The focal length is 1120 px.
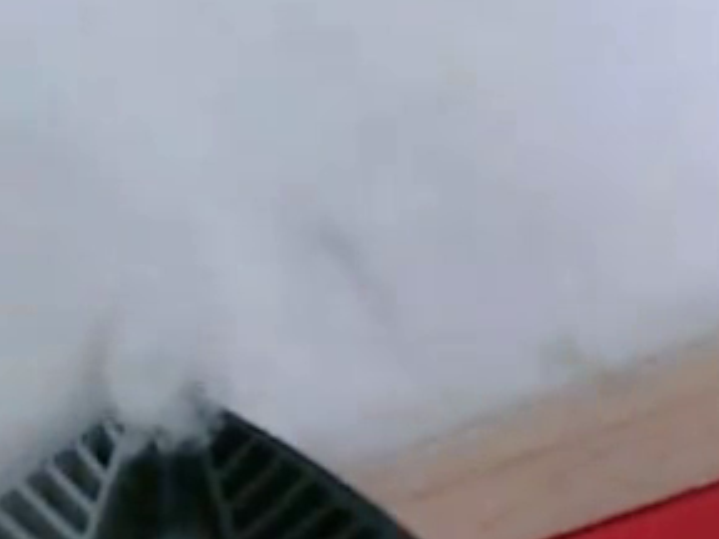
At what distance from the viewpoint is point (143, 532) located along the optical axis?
113 millimetres

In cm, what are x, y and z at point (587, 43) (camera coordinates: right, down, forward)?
(2.1, -2.1, 10.5)

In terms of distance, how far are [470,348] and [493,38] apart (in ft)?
0.102

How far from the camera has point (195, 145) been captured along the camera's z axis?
105mm

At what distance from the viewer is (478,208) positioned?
0.110 m

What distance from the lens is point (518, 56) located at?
10.5cm

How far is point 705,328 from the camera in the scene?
0.117m

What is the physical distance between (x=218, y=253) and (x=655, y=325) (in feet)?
0.144

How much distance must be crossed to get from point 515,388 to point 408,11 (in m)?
0.040

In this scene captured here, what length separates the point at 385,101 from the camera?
105mm

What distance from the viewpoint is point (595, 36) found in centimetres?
10.5

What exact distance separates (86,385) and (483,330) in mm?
40

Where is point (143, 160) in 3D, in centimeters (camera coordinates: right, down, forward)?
(-2.0, -1.0, 10.5)

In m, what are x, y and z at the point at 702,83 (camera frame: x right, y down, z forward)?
(0.031, -0.017, 0.108)

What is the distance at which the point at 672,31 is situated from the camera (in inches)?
4.15

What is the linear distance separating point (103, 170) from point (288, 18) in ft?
0.074

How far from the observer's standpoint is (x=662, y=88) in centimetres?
10.7

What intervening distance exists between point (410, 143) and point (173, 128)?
2.2 cm
